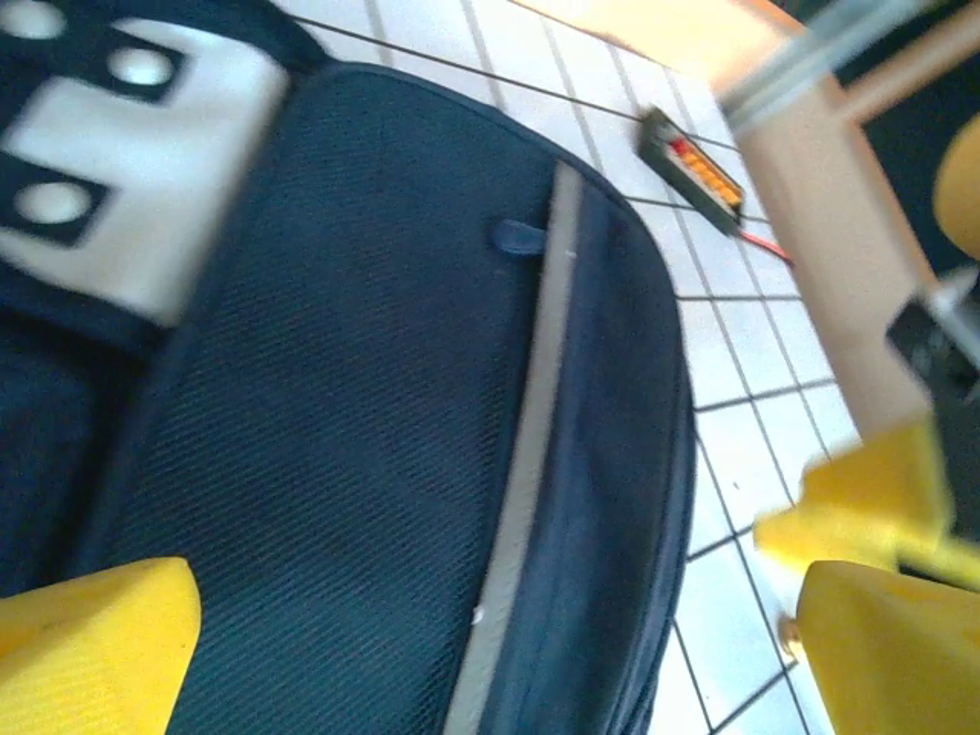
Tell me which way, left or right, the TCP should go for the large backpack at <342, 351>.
Pretty sure it's left.
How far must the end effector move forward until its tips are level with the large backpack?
Around 10.0cm to go.
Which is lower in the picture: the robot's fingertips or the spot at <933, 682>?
The spot at <933, 682> is lower in the picture.
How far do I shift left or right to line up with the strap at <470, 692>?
0.7cm left, more or less.
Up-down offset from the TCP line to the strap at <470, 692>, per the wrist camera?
Approximately 9.3cm down.
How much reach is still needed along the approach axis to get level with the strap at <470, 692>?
Approx. 4.9cm.
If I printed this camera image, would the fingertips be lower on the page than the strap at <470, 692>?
No.
